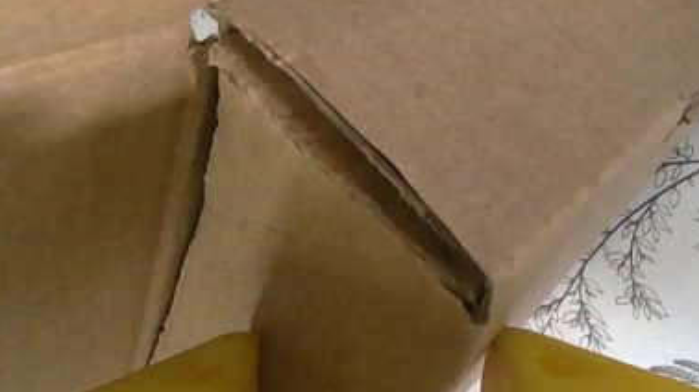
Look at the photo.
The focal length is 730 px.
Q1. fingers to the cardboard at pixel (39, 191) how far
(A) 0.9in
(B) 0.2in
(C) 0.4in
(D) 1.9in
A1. (D) 1.9in

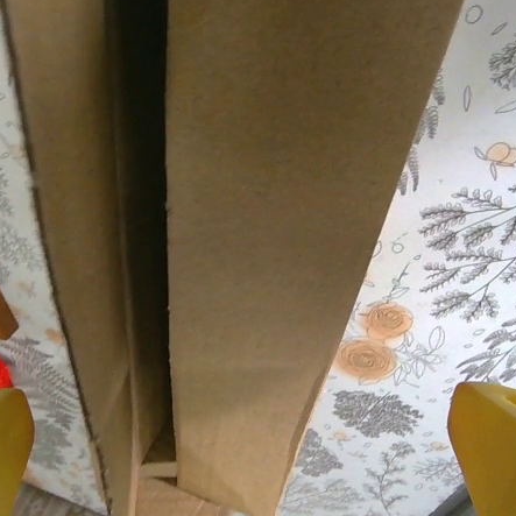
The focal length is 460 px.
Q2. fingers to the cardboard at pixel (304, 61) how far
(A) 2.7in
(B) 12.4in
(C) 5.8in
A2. (A) 2.7in

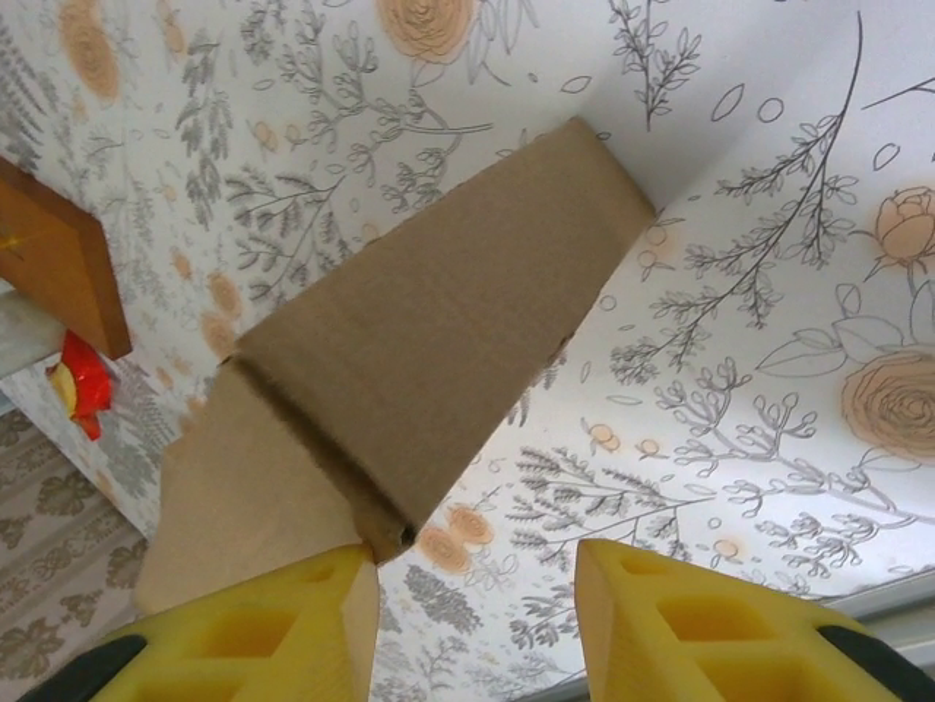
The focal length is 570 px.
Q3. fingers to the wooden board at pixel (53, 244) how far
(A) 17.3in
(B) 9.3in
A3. (A) 17.3in

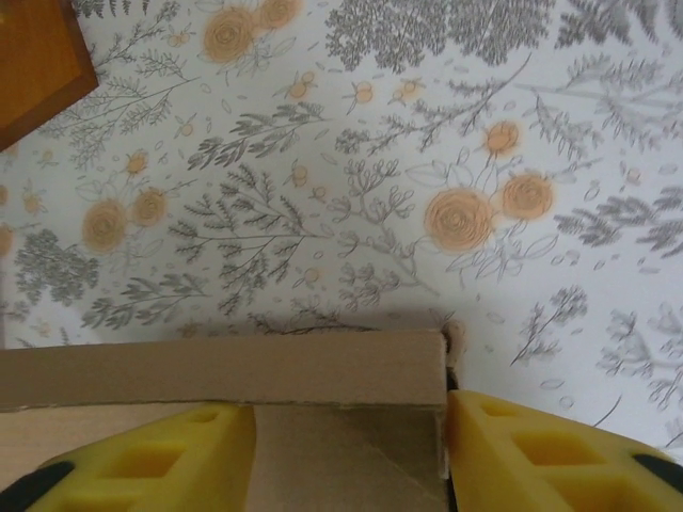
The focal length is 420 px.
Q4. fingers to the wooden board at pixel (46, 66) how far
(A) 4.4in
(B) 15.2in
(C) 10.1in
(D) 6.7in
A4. (B) 15.2in

